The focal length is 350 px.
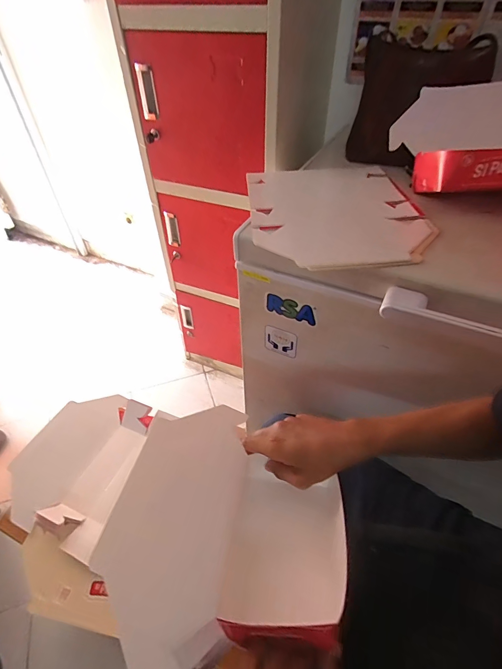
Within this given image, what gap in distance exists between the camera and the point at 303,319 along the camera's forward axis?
0.622 metres

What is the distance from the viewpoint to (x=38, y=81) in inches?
52.47

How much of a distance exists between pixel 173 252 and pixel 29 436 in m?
0.789

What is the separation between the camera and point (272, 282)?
0.602m

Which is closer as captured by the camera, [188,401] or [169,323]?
[188,401]

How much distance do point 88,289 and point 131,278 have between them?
0.222 m

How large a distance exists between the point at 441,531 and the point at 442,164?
54.1cm

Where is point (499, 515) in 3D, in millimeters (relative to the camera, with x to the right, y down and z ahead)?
(471, 344, 658)

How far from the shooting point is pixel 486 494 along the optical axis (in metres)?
0.680

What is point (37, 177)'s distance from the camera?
1.583m

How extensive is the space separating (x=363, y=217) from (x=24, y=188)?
5.543 feet

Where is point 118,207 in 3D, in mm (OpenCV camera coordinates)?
(-598, -573, 1569)

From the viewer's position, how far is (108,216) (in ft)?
5.306

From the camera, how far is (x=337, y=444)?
0.406 m

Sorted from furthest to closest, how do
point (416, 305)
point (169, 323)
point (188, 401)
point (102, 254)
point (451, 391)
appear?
point (102, 254)
point (169, 323)
point (188, 401)
point (451, 391)
point (416, 305)

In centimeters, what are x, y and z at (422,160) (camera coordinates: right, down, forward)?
(28.8, -29.3, 58.4)

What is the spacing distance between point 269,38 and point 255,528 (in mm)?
814

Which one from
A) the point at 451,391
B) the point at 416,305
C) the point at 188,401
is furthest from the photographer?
the point at 188,401

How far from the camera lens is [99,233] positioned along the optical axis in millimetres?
1698

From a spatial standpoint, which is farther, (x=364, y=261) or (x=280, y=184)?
(x=280, y=184)

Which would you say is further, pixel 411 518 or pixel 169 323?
pixel 169 323

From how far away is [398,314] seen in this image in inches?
18.73

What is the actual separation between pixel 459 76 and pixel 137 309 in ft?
4.468
